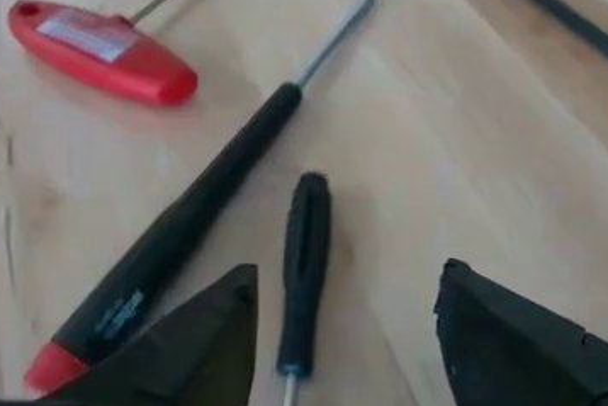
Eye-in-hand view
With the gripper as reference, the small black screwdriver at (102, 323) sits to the left.
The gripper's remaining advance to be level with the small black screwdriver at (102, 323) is 0.9 centimeters.
